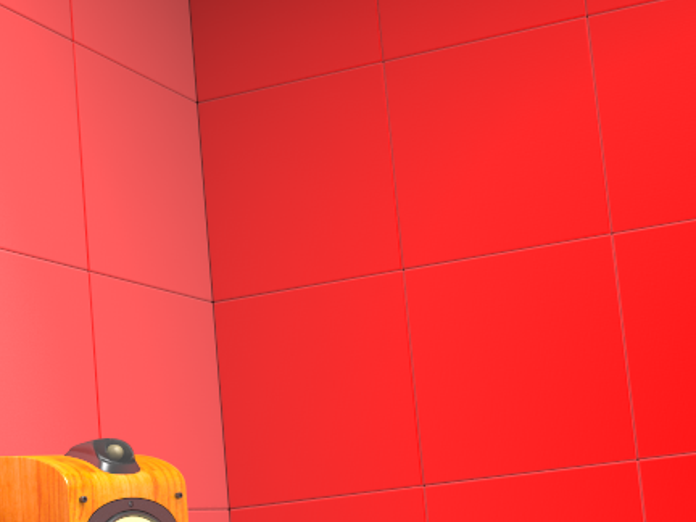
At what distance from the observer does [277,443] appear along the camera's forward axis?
3.38 m

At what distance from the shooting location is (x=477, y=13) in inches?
131

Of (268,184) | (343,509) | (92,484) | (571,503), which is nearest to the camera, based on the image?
(92,484)

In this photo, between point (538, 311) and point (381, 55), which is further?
point (381, 55)

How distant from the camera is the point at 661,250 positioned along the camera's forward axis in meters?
3.05

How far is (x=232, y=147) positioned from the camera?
11.7ft

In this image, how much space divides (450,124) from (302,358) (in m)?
0.65

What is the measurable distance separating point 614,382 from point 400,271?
1.89ft

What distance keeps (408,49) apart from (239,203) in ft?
1.82

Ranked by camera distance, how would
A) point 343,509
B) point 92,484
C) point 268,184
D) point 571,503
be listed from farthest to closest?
point 268,184
point 343,509
point 571,503
point 92,484

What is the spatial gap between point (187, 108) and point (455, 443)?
1.06 meters

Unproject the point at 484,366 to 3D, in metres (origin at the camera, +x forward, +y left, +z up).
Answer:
(3.19, -0.30, -0.24)

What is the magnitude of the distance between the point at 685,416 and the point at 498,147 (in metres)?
0.75

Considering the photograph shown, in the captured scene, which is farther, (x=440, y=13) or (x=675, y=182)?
(x=440, y=13)

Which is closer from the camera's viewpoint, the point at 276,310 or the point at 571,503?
the point at 571,503

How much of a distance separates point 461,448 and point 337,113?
857 millimetres

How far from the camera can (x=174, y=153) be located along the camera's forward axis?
3472 millimetres

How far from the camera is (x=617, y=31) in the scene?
3.18m

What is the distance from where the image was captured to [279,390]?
3.40 meters

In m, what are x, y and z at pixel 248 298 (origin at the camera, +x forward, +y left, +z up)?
(3.47, 0.23, -0.09)

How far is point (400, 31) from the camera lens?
11.2 feet

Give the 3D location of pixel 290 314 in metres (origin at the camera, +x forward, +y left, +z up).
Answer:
(3.41, 0.13, -0.13)

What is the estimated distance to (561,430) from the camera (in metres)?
3.09
